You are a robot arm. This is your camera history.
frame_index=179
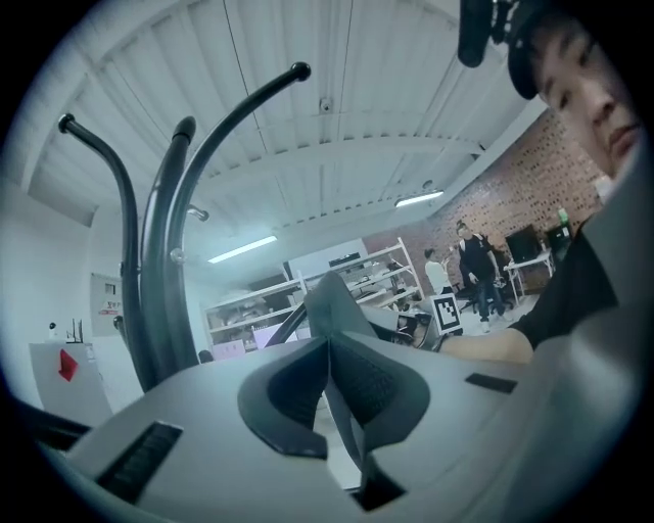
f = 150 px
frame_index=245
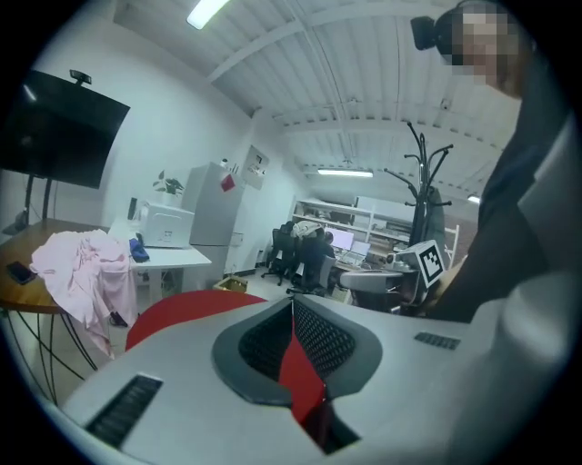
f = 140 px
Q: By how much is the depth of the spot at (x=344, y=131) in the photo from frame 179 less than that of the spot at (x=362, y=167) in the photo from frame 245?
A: 1.51 m.
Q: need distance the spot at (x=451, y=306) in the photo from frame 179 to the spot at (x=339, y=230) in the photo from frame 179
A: 3.09 m.
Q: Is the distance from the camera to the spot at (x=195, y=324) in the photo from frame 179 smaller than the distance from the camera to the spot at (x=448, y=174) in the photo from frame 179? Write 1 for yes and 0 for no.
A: 1
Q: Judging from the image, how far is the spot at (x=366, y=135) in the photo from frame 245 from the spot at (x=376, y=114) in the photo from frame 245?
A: 0.47 m.
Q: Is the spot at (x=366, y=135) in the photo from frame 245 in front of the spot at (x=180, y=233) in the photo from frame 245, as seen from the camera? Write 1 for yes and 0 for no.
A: 0
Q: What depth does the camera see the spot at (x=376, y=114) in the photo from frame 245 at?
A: 1.35 m.
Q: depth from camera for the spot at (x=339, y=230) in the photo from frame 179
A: 3.22 m.
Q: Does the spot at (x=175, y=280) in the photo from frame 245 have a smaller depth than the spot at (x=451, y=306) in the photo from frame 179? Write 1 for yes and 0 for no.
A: 0
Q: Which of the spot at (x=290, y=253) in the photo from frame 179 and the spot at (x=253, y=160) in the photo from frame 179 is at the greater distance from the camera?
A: The spot at (x=290, y=253) in the photo from frame 179.
